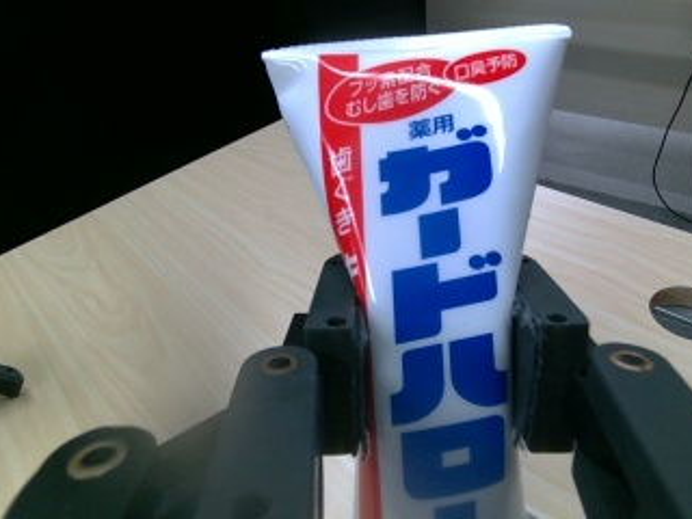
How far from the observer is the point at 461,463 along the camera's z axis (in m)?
0.085

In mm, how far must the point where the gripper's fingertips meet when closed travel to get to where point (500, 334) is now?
32

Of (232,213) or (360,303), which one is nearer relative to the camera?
(360,303)

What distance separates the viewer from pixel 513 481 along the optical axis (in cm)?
8.8

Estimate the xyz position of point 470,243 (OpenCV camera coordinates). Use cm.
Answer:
(2.1, -0.3, 7.9)

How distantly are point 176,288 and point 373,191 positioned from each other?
1.230 ft

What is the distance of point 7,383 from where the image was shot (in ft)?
1.142

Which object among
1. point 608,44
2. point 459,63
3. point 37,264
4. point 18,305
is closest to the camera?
point 459,63

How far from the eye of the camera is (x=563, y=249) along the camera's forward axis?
0.351 m

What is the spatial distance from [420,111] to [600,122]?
1352 mm

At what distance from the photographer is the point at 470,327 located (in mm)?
82

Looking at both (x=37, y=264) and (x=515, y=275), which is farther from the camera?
(x=37, y=264)

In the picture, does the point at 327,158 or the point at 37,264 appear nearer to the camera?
the point at 327,158

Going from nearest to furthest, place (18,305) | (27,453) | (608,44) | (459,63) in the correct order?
(459,63) < (27,453) < (18,305) < (608,44)

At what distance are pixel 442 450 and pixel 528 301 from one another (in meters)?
0.032

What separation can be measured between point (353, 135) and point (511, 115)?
26 mm

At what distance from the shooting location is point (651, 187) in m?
1.197

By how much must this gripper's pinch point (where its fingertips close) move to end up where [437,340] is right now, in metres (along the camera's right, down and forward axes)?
(-0.002, 0.008, -0.029)

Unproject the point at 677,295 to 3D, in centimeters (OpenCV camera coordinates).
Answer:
(22.8, 2.5, 30.3)

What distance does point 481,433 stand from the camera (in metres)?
0.085

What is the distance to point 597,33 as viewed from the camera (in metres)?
1.076

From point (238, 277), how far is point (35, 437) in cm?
17.6

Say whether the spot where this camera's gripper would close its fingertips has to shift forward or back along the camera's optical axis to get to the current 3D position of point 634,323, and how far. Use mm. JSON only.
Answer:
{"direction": "forward", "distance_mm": 176}

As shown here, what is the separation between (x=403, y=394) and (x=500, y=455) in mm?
22

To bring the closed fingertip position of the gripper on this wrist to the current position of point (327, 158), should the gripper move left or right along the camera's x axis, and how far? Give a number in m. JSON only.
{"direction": "left", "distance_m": 0.021}

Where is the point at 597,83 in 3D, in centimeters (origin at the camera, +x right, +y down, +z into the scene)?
(64.3, -45.0, 114.4)

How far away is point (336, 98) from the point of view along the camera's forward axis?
0.252 ft
